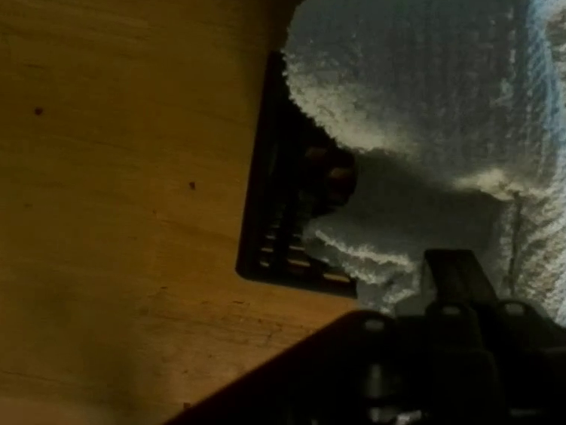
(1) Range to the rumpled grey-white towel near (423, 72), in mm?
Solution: 167mm
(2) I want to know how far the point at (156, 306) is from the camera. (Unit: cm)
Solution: 35cm
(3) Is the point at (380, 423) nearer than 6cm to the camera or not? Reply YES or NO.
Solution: NO
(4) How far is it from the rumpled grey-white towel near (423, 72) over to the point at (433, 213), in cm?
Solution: 5cm
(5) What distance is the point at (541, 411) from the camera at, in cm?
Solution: 9cm
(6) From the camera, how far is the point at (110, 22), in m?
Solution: 0.31m
